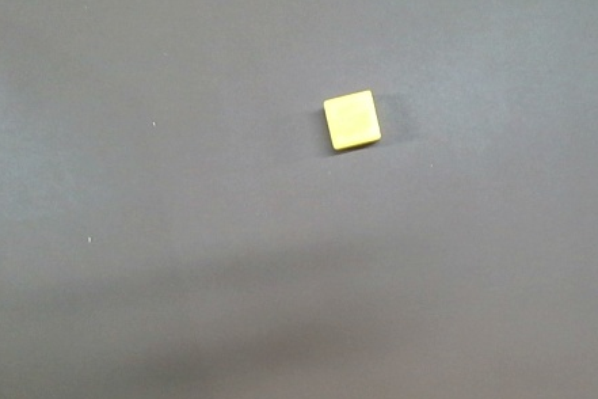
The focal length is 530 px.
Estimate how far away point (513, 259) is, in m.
0.606
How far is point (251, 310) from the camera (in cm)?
61.9
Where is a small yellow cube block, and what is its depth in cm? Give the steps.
Location: (353, 121)
Edge pixels: (347, 96), (358, 146)
Size in pixels = sqrt((358 - 347)**2 + (146 - 96)**2) = 51 px
Actual size ~ 5.1 cm
Depth = focal length * actual size / size in pixels = 530 * 5.1 / 51 = 53.0 cm
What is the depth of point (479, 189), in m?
0.590
